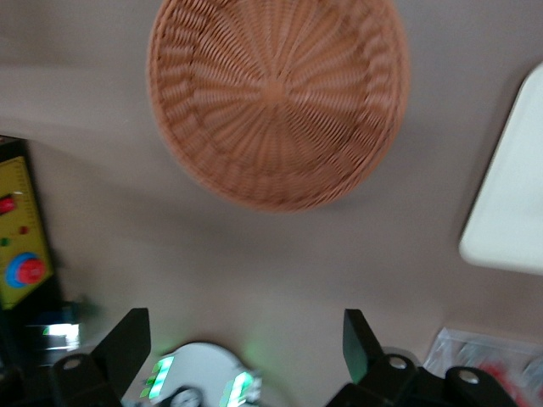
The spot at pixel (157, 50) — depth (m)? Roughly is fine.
0.36 m
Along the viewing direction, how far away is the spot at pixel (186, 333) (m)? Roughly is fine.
0.65 m
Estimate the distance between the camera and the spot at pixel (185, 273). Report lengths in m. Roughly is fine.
0.58 m
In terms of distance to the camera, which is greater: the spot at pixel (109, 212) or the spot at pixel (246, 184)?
The spot at pixel (109, 212)
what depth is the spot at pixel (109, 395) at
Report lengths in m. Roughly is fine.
0.08 m
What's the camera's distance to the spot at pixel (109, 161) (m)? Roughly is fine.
0.50 m
